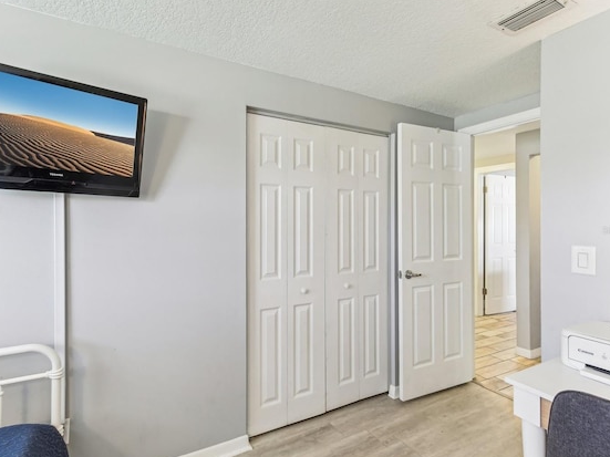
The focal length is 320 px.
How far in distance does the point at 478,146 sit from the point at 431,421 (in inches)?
121

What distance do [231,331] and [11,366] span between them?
3.23 feet

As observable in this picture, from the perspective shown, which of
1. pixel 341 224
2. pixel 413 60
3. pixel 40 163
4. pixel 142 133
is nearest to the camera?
pixel 40 163

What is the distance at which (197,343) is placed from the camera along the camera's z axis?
67.7 inches

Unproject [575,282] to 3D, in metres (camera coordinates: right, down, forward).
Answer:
(1.28, 0.26, 1.59)

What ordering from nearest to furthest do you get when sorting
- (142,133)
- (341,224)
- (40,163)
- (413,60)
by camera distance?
(40,163), (142,133), (413,60), (341,224)

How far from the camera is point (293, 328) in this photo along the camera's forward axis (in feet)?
6.90

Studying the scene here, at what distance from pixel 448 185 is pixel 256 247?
168cm

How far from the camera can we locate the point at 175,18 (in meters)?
1.43

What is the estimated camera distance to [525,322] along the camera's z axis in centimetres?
338

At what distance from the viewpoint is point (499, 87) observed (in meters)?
2.25

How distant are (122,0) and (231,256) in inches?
50.5

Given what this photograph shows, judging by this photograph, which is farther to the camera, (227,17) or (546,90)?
(546,90)

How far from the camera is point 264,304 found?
78.6 inches

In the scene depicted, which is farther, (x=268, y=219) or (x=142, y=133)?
(x=268, y=219)

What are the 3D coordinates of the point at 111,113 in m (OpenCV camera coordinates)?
(-0.87, -0.51, 1.38)

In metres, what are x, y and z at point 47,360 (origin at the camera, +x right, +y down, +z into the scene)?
(-1.15, 0.59, 1.36)

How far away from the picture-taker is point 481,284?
4804 mm

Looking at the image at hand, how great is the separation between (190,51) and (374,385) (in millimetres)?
2561

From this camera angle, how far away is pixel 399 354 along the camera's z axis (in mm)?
2484

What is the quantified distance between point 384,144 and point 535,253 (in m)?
2.18

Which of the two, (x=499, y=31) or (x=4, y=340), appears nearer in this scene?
(x=4, y=340)

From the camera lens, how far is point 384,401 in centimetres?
244
